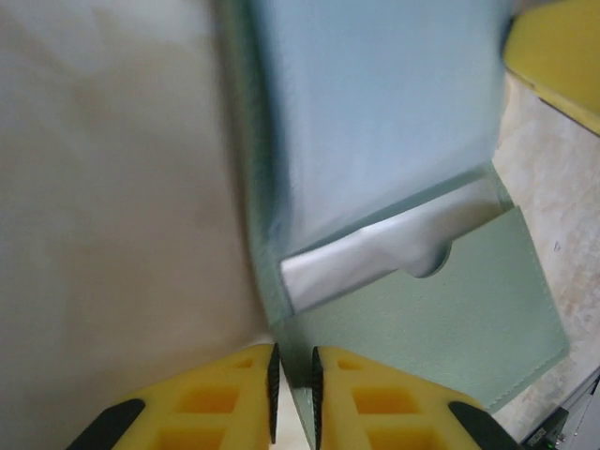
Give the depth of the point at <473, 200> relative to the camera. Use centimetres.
~13.9 cm
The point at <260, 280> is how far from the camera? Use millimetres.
~95 mm
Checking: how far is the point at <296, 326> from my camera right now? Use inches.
~4.1 in
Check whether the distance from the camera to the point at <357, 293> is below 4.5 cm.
Nope
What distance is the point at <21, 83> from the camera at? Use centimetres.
~5.5 cm
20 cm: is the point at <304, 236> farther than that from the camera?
Nope
